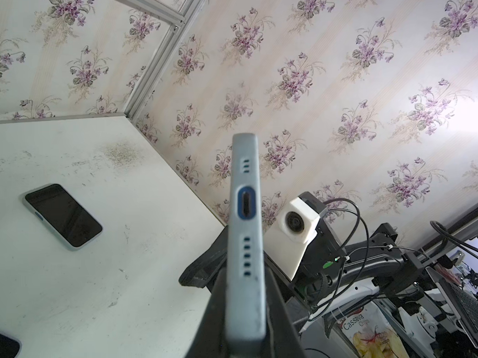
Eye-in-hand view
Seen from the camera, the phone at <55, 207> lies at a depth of 485 mm.
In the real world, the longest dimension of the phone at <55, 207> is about 147 mm.
